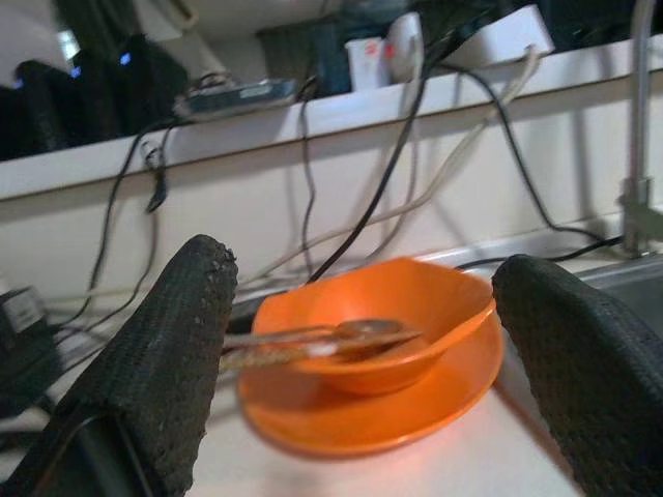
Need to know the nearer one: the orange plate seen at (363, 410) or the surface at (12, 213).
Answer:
The orange plate seen at (363, 410)
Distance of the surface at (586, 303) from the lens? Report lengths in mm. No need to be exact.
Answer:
72 mm
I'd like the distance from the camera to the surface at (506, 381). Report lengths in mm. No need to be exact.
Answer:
304 mm
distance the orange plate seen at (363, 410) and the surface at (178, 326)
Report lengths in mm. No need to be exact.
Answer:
251 mm
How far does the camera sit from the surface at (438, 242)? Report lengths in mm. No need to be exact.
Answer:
514 mm
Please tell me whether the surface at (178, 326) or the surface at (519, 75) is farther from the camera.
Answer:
The surface at (519, 75)
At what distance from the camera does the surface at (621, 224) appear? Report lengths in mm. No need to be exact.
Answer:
463 mm
